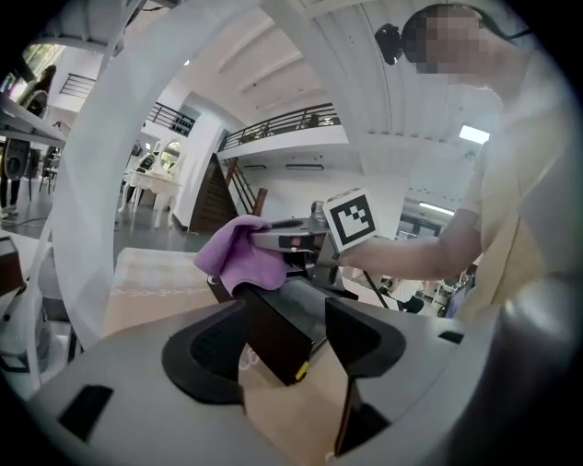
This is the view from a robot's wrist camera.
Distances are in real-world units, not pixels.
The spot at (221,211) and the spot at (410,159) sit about 4.22 m from each other.
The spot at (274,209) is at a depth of 4.12 m.
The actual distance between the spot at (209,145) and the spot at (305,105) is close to 3.24 m.
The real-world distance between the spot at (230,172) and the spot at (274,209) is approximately 1.93 m.
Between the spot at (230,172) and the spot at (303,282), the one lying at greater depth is the spot at (230,172).
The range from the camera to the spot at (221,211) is 3.16 m.
